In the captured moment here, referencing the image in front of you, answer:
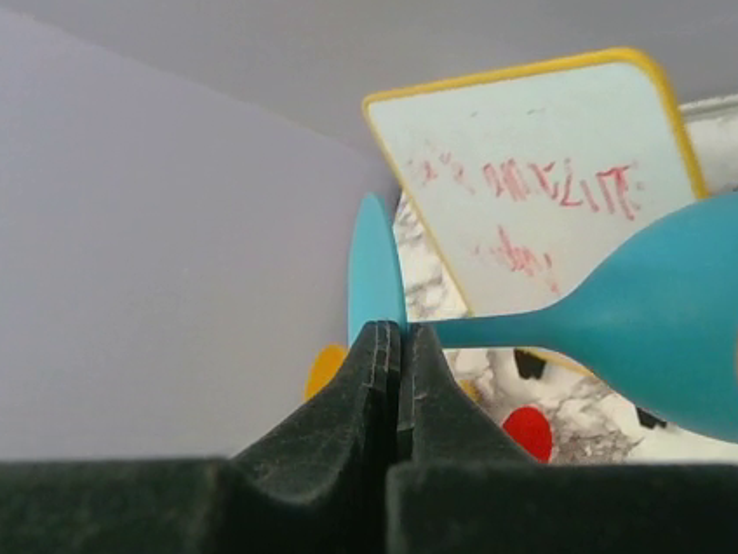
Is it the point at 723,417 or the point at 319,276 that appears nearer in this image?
the point at 723,417

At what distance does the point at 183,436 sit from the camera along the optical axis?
0.94 metres

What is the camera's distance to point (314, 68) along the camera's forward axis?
0.76m

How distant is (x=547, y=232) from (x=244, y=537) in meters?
0.48

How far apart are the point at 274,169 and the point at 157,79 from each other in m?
0.19

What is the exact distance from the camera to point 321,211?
1.02 metres

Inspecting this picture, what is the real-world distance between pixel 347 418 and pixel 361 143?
3.125 feet

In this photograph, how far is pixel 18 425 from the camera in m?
0.85

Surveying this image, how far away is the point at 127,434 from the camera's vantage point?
35.78 inches

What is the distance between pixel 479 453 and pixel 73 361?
2.916 ft

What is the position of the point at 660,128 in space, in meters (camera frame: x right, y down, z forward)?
(0.152, -0.078, 0.341)

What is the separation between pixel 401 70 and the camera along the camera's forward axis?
699 millimetres

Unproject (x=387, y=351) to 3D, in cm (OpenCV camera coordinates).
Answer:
(0.3, 1.3, 12.0)

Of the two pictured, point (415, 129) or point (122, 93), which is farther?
point (122, 93)

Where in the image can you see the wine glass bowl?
[707,319]

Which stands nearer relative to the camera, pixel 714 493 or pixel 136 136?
pixel 714 493

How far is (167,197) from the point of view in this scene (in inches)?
36.38

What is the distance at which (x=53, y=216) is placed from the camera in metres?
0.86
